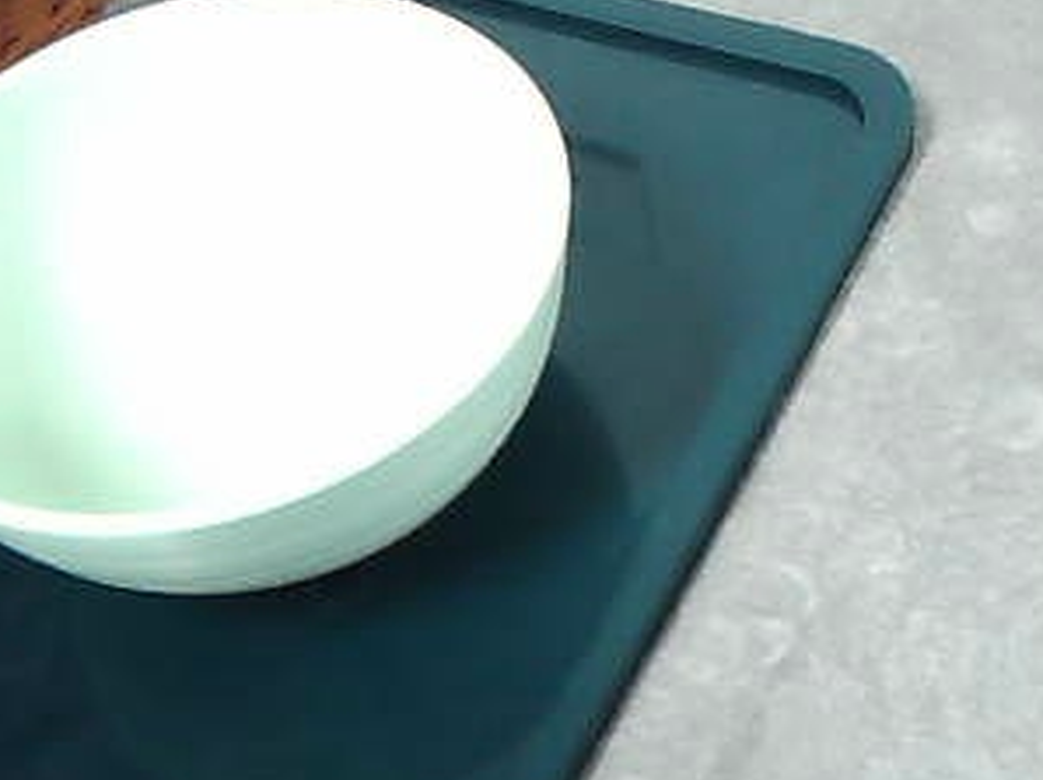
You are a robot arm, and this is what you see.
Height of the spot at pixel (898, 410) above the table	0.0 cm
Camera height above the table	26.2 cm
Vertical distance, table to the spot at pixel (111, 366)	2.5 cm
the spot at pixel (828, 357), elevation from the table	0.0 cm
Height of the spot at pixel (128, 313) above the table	2.7 cm
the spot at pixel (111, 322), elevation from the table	2.8 cm
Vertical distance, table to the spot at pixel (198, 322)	2.1 cm
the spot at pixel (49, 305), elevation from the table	3.7 cm
